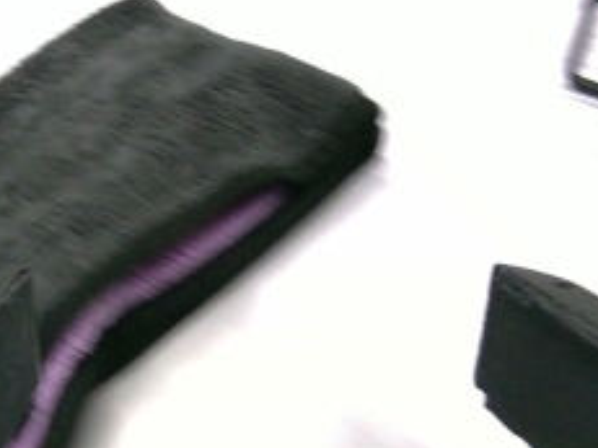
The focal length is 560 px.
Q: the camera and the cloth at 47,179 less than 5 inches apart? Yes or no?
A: no
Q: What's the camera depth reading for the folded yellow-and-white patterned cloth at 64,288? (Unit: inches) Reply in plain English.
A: I can't tell, because I don't see any folded yellow-and-white patterned cloth.
